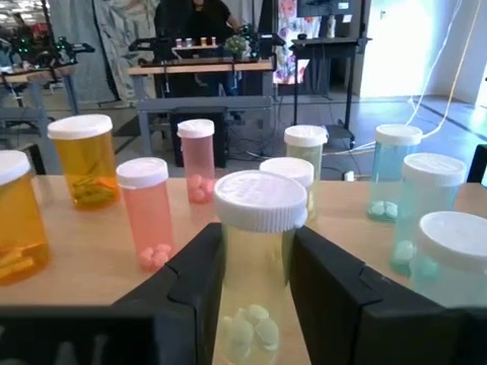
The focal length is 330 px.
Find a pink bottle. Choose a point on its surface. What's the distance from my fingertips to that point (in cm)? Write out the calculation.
Where the fingertips would meet: pixel (259, 236), depth ~ 10.9 cm
Pink bottle: pixel (195, 133), depth ~ 24.0 cm
Forward = object depth - fingertip depth = 24.0 - 10.9 = 13.1 cm
Right of the fingertips ~ -3.4 cm
Down from the fingertips ~ -5.3 cm
Straight-line distance = sqrt(forward**2 + right**2 + down**2) = sqrt(13.1**2 + (-3.4)**2 + (-5.3)**2) = 14.5 cm
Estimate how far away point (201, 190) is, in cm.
25.9
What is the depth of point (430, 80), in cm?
429.0
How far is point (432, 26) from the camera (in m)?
4.037
